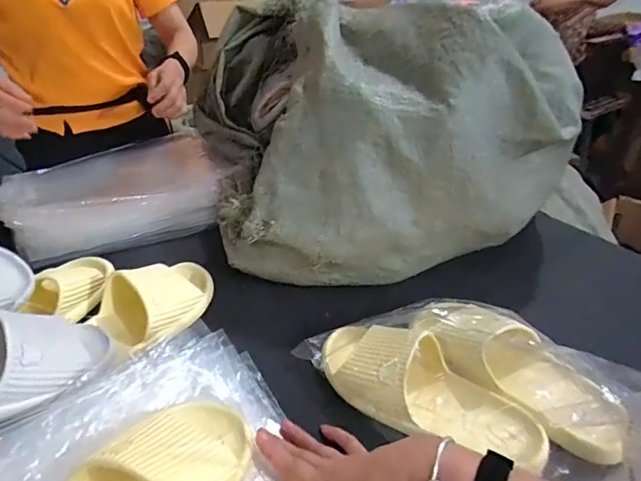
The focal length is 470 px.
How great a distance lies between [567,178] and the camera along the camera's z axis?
1.178 metres

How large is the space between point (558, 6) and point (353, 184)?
7.691 feet

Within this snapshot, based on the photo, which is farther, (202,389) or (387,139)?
(387,139)

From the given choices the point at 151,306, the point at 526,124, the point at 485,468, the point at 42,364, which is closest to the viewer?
the point at 485,468

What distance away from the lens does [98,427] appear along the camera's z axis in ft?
1.436

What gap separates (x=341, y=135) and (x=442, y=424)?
1.197 feet

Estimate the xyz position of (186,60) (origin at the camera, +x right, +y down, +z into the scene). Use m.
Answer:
(-0.282, -0.379, 0.981)

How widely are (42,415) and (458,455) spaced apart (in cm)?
36.6

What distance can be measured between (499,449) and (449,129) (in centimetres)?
37.1

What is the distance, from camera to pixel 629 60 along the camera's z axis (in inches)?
86.41

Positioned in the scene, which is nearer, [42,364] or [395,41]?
[42,364]

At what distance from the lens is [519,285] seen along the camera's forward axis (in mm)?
716

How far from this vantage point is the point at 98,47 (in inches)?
34.84

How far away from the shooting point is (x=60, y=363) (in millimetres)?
476

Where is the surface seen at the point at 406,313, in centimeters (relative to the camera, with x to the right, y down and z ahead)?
(11.0, 9.3, 61.3)

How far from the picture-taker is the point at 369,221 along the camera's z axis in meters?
0.631

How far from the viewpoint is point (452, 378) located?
1.751 ft

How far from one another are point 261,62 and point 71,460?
29.89 inches

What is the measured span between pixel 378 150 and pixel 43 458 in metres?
0.486

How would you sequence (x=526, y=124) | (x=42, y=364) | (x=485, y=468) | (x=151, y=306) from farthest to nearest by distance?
1. (x=526, y=124)
2. (x=151, y=306)
3. (x=42, y=364)
4. (x=485, y=468)

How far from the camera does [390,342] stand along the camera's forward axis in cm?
53.5

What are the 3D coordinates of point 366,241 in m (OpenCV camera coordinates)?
(0.063, 0.002, 0.645)

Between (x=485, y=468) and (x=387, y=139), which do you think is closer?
(x=485, y=468)
